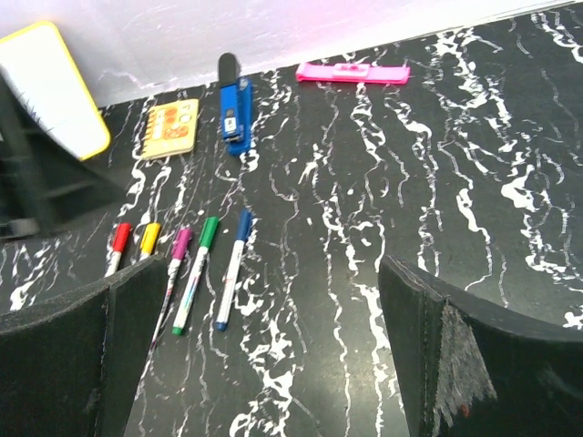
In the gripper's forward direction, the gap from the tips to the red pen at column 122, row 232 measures 20.1 centimetres.
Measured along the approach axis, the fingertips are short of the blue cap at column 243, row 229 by 17.7 centimetres.
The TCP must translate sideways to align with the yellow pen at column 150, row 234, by 16.4 centimetres to the left.
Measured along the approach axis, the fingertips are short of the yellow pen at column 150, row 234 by 19.1 centimetres.
